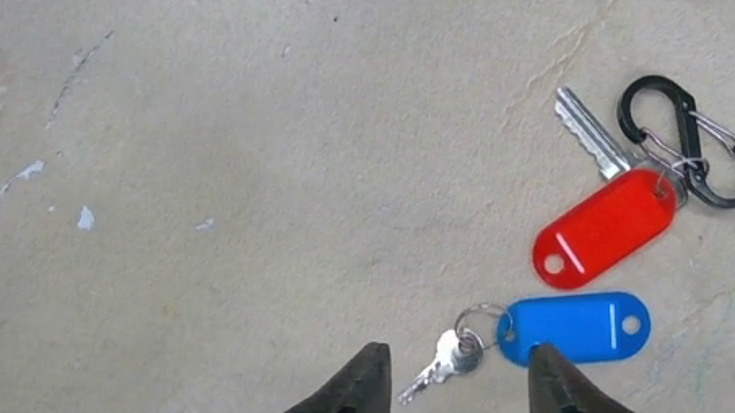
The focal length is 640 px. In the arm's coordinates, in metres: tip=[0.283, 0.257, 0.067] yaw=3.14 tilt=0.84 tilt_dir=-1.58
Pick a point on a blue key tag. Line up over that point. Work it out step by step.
Blue key tag: at (595, 326)
Going straight down, the gripper lands at: (460, 331)
Offset right in the picture: about 0.043 m
Offset up in the picture: about 0.001 m
Picture right, in the arm's axes = (cos(yaw), sin(yaw)) = (cos(3.14), sin(3.14)) = (-1.000, 0.002)
Picture up, in the arm's axes = (-sin(yaw), cos(yaw)) = (-0.002, -1.000)
Move = offset right * picture right + offset up * picture up = 0.043 * (-1.000, 0.002) + 0.001 * (-0.002, -1.000) = (-0.043, -0.001) m
New position = tip + move = (0.283, 0.257) + (-0.043, -0.001) = (0.240, 0.256) m
Length of the move = sqrt((-0.043)^2 + (-0.001)^2) = 0.043 m
Lined up before the move (within 0.02 m)? 0.043 >= 0.02, so no
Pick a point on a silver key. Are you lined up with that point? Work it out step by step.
Silver key: at (459, 353)
Going straight down, the gripper lands at: (460, 331)
Offset right in the picture: about -0.001 m
Offset up in the picture: about -0.007 m
Picture right, in the arm's axes = (cos(yaw), sin(yaw)) = (cos(3.14), sin(3.14)) = (-1.000, 0.002)
Picture up, in the arm's axes = (-sin(yaw), cos(yaw)) = (-0.002, -1.000)
Move = offset right * picture right + offset up * picture up = -0.001 * (-1.000, 0.002) + (-0.007) * (-0.002, -1.000) = (0.001, 0.007) m
New position = tip + move = (0.283, 0.257) + (0.001, 0.007) = (0.284, 0.264) m
Length of the move = sqrt(0.001^2 + 0.007^2) = 0.007 m
Lined up (within 0.02 m)? 0.007 < 0.02, so yes
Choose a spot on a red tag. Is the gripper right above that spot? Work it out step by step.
Red tag: at (628, 212)
Going straight down, the gripper lands at: (460, 331)
Offset right in the picture: about 0.052 m
Offset up in the picture: about 0.037 m
Picture right, in the arm's axes = (cos(yaw), sin(yaw)) = (cos(3.14), sin(3.14)) = (-1.000, 0.002)
Picture up, in the arm's axes = (-sin(yaw), cos(yaw)) = (-0.002, -1.000)
Move = offset right * picture right + offset up * picture up = 0.052 * (-1.000, 0.002) + 0.037 * (-0.002, -1.000) = (-0.052, -0.037) m
New position = tip + move = (0.283, 0.257) + (-0.052, -0.037) = (0.231, 0.220) m
Length of the move = sqrt((-0.052)^2 + (-0.037)^2) = 0.064 m
Lined up (within 0.02 m)? 0.064 >= 0.02, so no
